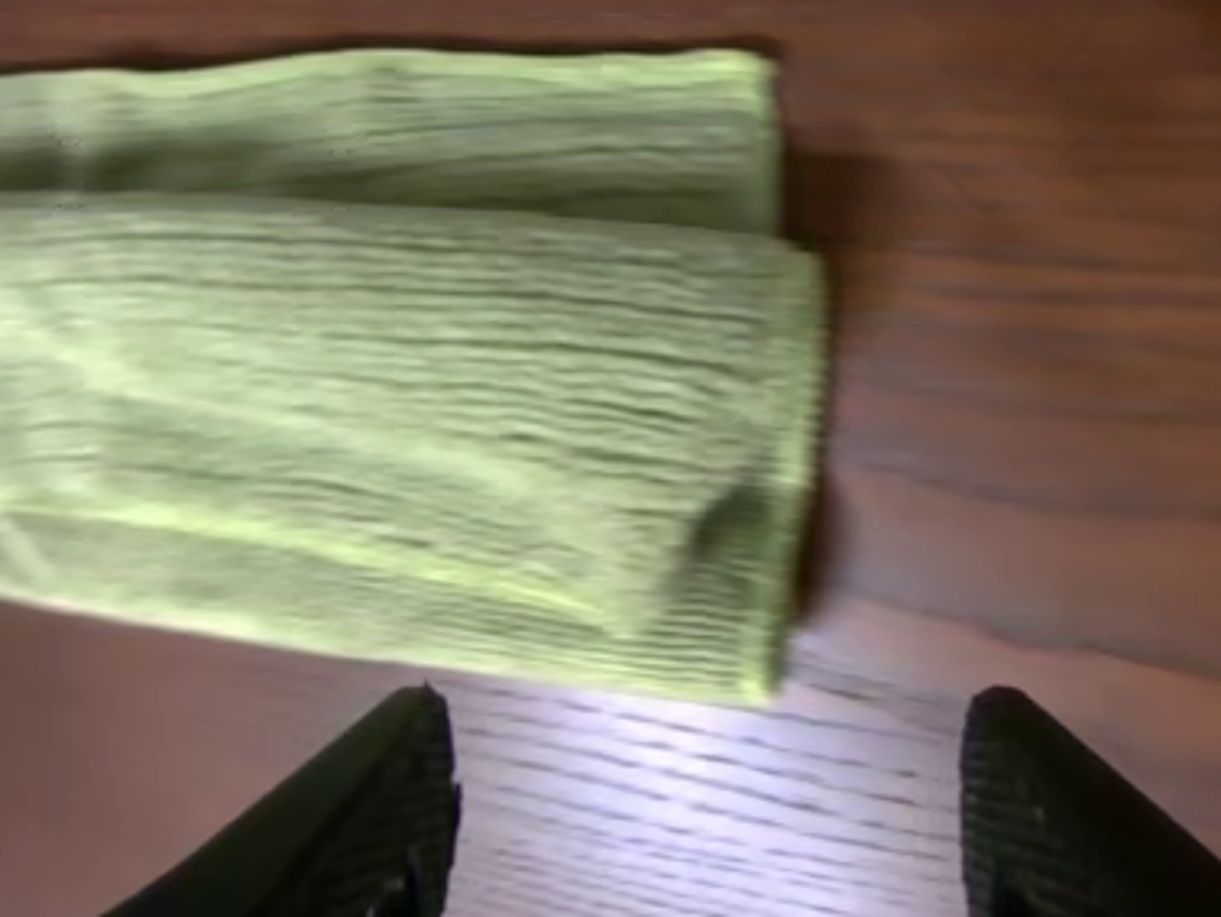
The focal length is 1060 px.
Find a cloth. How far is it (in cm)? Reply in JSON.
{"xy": [299, 354], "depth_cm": 19.2}
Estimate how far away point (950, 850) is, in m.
0.200
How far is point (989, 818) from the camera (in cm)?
9.3
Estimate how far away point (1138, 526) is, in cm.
17.9
